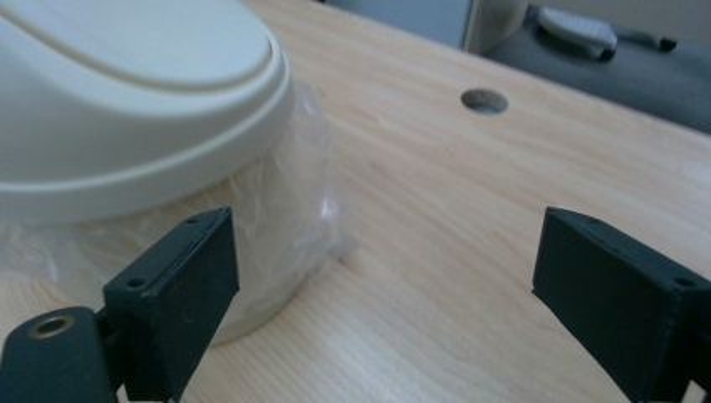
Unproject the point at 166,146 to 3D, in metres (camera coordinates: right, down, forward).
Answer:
(-0.058, -0.017, 0.112)

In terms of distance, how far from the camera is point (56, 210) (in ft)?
0.361

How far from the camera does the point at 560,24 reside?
161.4 cm

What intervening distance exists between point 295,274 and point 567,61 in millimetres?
1828

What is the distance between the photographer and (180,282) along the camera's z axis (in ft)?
0.222

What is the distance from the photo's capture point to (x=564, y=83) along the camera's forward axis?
4.907 ft

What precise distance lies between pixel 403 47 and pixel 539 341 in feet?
1.243

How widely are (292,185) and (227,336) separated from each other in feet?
0.342

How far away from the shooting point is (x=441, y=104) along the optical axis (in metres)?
0.377

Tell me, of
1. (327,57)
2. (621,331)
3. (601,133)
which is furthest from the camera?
(327,57)

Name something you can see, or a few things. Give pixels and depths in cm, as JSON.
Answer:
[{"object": "bin", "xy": [126, 108], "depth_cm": 10.4}]

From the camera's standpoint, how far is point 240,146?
5.08 inches

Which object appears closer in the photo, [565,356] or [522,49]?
[565,356]

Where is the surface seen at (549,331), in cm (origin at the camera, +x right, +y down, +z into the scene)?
(11.6, 7.8, 21.6)

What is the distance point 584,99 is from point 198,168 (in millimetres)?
403

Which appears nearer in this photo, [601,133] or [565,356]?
[565,356]

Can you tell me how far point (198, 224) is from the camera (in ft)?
0.276

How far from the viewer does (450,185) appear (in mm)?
298
